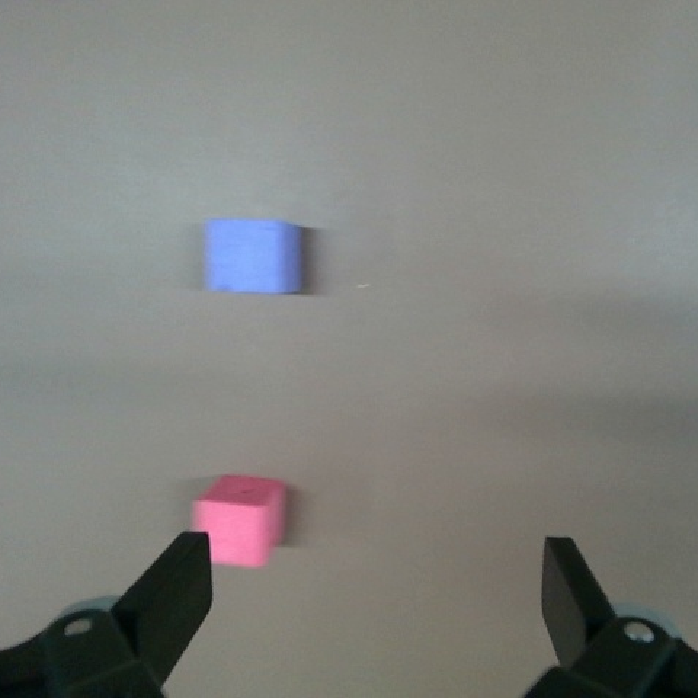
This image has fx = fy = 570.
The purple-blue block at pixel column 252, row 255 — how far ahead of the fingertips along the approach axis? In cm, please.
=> To be level with the purple-blue block at pixel column 252, row 255, the gripper must still advance 30.0 centimetres.
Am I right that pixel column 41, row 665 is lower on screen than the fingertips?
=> Yes.
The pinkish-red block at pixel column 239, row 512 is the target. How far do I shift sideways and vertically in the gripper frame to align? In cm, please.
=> Aligning the claw with the pinkish-red block at pixel column 239, row 512 in the gripper's own frame takes 14.2 centimetres left and 10.4 centimetres down.
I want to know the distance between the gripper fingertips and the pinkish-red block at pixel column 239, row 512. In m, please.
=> The separation between the fingertips and the pinkish-red block at pixel column 239, row 512 measures 0.365 metres.
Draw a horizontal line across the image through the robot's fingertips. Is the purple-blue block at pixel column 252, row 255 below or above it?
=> In the image, the purple-blue block at pixel column 252, row 255 is above the robot's fingertips.
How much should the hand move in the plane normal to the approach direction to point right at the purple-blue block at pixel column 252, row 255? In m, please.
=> To line the gripper up with the purple-blue block at pixel column 252, row 255 in its own frame, it should move 0.120 metres left and 0.117 metres up.
